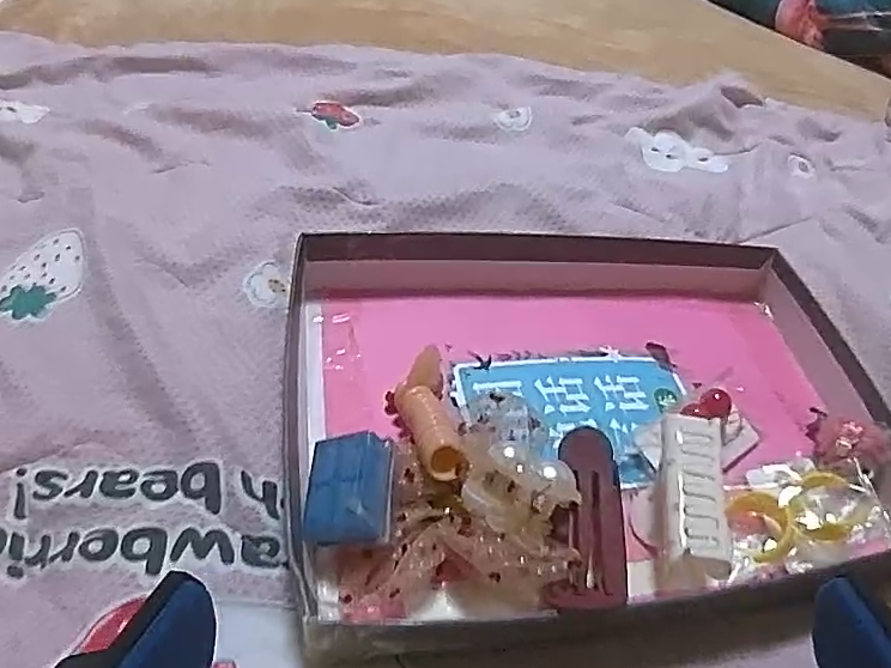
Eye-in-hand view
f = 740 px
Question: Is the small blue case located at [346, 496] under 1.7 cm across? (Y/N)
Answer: N

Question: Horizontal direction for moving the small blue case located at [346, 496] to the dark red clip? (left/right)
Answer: right

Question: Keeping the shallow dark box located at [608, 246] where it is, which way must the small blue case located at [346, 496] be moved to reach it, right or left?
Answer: right

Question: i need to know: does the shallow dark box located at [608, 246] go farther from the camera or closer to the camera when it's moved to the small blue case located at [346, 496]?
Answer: closer

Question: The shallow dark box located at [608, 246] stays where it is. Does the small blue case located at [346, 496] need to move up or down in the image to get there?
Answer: up

